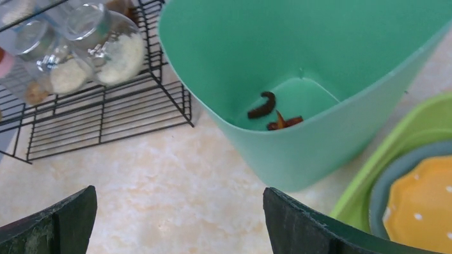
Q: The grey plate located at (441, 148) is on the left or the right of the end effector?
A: right
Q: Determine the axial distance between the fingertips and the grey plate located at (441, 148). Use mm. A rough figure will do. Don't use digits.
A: one hundred fifty-two millimetres
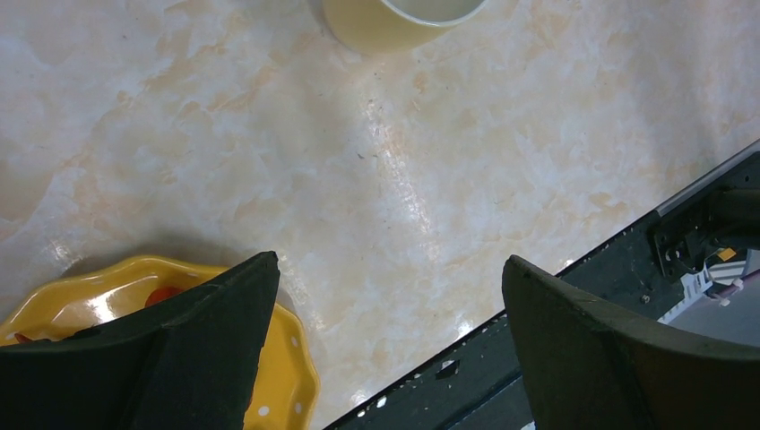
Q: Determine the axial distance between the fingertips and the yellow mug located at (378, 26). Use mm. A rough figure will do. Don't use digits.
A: one hundred eighteen millimetres
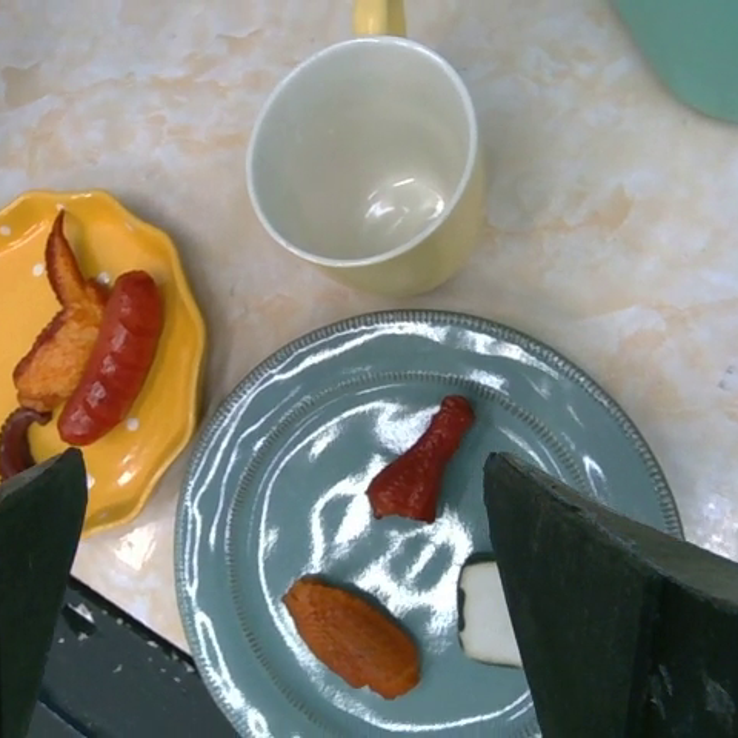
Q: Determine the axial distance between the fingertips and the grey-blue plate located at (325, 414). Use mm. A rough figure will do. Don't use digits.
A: one hundred seven millimetres
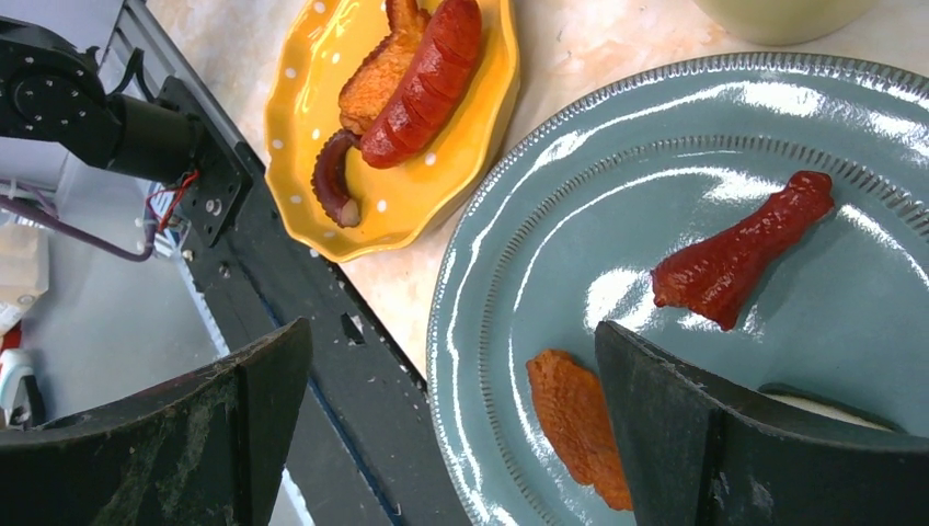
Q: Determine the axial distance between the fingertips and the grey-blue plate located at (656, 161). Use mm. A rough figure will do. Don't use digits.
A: sixty-eight millimetres
